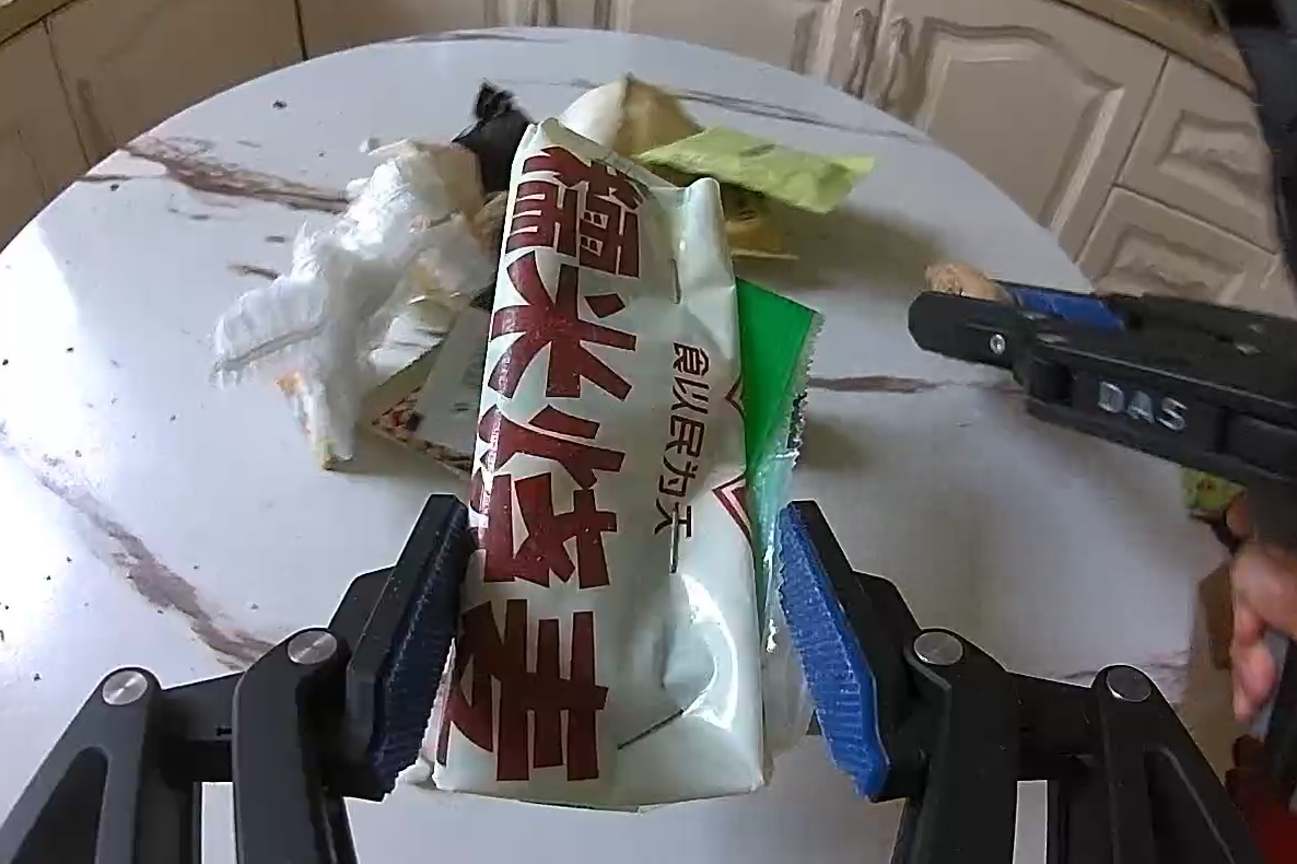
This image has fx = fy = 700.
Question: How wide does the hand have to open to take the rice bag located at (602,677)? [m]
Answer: 0.050 meters

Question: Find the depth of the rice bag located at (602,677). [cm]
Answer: Looks like 10.8 centimeters.

